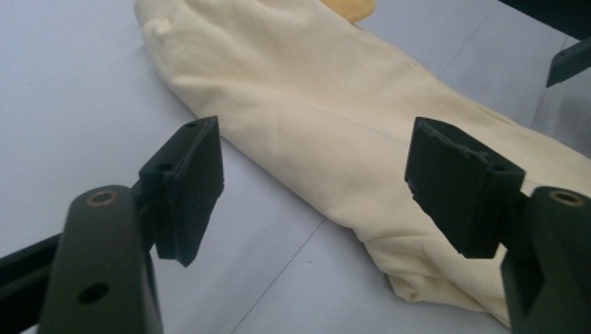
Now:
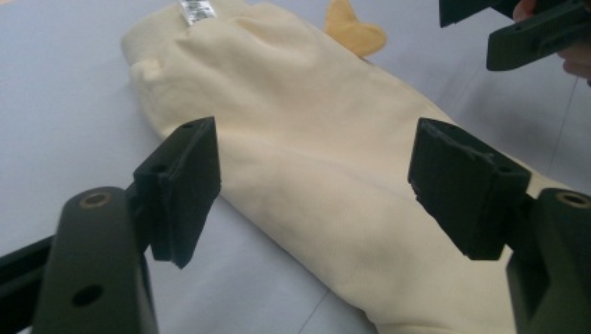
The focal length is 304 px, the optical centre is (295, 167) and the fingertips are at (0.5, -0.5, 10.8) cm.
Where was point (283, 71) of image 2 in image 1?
[281, 30]
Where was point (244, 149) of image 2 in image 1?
[247, 96]
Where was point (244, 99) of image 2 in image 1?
[246, 54]
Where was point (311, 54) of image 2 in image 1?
[306, 17]
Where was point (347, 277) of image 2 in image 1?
[339, 201]
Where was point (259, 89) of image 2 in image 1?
[260, 46]
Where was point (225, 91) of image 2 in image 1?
[229, 46]
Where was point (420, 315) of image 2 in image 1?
[403, 227]
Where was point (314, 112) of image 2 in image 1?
[310, 68]
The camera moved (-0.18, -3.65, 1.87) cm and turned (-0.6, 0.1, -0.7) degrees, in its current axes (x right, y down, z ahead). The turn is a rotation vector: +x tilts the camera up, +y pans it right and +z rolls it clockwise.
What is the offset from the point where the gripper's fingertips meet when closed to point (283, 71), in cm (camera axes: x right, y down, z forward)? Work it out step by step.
Match in image 1: (281, 30)
Lens distortion: small
With the camera's turn undone = (281, 30) rotated by (0.6, -0.1, 0.7) degrees = (282, 26)
Parallax in y = 26 - 71 = -45 px
Pixels from centre = 26 - 167 = -141 px
Depth = (focal length * move down - pixels from centre * move ahead) / parallax = (304 * (-3.65) - (-141) * 1.87) / (-45) = (-1109.6 - (-263.67)) / (-45) = -845.93 / (-45) = 18.8 cm
Right of the camera = (x - centre x) * depth / focal length = (283 - 295) * 18.8 / 304 = -0.7 cm
Down from the camera = (y - centre y) * depth / focal length = (71 - 167) * 18.8 / 304 = -5.9 cm
Offset = (right, down, depth) - fingertips = (-0.7, -5.9, 18.8) - (0.5, -0.5, 10.8) = (-1.2, -5.4, 8.0) cm
Is that point where the fingertips would close? no
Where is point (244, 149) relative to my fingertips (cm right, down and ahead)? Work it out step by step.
Match in image 1: (247, 96)
Lens distortion: small
With the camera's turn undone = (247, 96) rotated by (0.6, -0.1, 0.7) degrees = (247, 92)
Parallax in y = 92 - 149 = -57 px
Pixels from centre = 92 - 167 = -75 px
Depth = (focal length * move down - pixels from centre * move ahead) / parallax = (304 * (-3.65) - (-75) * 1.87) / (-57) = (-1109.6 - (-140.25)) / (-57) = -969.35 / (-57) = 17.0 cm
Right of the camera = (x - centre x) * depth / focal length = (244 - 295) * 17.0 / 304 = -2.9 cm
Down from the camera = (y - centre y) * depth / focal length = (149 - 167) * 17.0 / 304 = -1.0 cm
Offset = (right, down, depth) - fingertips = (-2.9, -1.0, 17.0) - (0.5, -0.5, 10.8) = (-3.4, -0.5, 6.2) cm
Is that point where the fingertips would close? no
